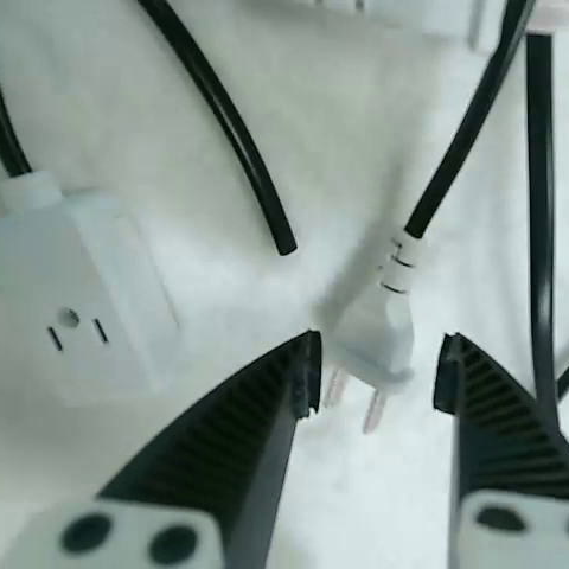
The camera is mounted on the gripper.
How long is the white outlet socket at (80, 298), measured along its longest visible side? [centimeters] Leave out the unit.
5.6

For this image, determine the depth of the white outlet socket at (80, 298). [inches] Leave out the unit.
4.7

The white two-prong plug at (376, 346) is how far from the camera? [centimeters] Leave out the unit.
13.7

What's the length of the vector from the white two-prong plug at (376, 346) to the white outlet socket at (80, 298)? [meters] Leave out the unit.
0.070

